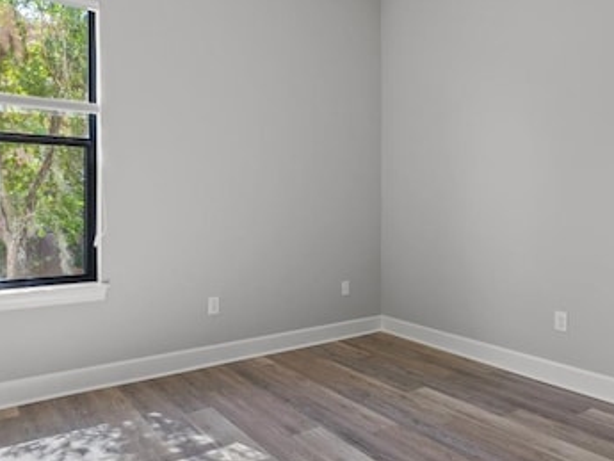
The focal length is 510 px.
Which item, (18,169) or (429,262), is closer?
(18,169)

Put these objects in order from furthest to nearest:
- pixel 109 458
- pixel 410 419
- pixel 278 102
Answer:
pixel 278 102, pixel 410 419, pixel 109 458

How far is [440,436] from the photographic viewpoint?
2.54 m

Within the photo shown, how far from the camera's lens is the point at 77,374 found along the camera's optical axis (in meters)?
3.08

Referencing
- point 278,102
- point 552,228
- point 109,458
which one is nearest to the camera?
point 109,458

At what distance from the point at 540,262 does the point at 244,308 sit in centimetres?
204

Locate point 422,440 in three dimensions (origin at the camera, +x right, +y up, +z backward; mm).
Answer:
(557, -1005, -2506)

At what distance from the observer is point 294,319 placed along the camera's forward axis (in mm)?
4019

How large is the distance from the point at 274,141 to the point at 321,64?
2.58ft

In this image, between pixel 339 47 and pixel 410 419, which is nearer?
pixel 410 419

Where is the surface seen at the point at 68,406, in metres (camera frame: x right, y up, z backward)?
(-1.32, -0.97, -2.88)

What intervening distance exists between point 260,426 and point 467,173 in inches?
89.7

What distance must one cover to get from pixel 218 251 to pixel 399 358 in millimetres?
1519

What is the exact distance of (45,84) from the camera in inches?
117

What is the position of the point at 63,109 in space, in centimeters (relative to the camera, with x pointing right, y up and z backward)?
(-143, 72, -297)

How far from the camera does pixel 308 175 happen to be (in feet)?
13.3

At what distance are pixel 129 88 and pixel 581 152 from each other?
281cm

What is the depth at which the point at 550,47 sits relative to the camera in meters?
3.17

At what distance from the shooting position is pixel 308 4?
398 centimetres

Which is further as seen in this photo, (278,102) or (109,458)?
(278,102)

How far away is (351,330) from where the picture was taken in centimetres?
433

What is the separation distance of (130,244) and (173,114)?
0.89 metres

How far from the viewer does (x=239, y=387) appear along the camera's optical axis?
3.19 m
